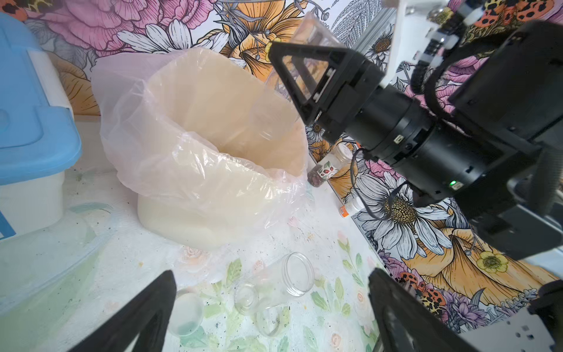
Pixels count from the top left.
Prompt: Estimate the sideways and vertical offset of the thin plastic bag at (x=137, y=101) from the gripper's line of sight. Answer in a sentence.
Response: To point right at the thin plastic bag at (x=137, y=101), I need to shift 0.130m left and 0.059m up.

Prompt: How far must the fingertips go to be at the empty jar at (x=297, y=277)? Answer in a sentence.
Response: The empty jar at (x=297, y=277) is located 0.202m from the end effector's fingertips.

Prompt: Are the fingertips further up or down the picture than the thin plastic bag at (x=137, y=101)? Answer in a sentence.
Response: The fingertips are further down in the picture.

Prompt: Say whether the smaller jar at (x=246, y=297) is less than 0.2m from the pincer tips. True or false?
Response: False

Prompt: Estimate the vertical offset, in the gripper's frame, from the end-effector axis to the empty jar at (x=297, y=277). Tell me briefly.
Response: Go 0.160m down.

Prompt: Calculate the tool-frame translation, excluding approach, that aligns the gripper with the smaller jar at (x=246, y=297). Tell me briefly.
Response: You'd move 0.057m left and 0.299m down.

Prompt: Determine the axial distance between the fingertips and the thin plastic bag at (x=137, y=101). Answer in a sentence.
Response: The along-axis distance from the fingertips to the thin plastic bag at (x=137, y=101) works out to 0.131m.

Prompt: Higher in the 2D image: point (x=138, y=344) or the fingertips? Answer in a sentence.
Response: The fingertips are higher in the 2D image.

